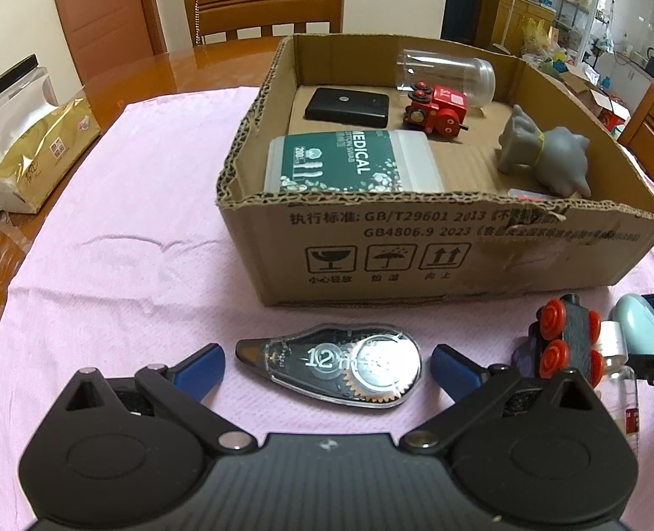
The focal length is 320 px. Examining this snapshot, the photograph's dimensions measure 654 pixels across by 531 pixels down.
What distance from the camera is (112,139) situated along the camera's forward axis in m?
0.27

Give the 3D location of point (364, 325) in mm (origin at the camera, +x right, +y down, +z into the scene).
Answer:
(18, 28, 147)

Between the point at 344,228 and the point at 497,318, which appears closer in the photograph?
the point at 344,228

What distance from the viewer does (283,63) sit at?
210 mm

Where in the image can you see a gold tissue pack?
(38,148)

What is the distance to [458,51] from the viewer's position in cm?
24.6

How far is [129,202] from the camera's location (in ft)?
0.69

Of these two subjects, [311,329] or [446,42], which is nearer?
[311,329]

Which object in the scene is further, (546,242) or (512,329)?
(512,329)

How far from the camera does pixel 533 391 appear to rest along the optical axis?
0.08 meters

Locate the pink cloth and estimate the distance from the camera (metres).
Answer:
(119,263), 0.179 metres

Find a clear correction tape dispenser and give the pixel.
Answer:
(332, 366)

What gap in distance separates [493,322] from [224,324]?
0.479 feet

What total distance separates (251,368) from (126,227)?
147 mm

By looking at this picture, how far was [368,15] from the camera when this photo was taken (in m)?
1.45

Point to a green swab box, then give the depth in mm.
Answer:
(349, 160), 144 mm

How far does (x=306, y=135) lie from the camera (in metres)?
0.15

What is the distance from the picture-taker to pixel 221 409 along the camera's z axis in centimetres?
13.3

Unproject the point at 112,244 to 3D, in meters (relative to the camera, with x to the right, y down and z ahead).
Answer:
(-0.154, -0.016, 0.189)

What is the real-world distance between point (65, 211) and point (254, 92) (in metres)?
0.23

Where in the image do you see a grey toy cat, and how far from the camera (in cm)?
(549, 152), 16.7 cm

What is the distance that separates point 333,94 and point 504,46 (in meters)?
3.70

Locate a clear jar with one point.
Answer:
(445, 77)
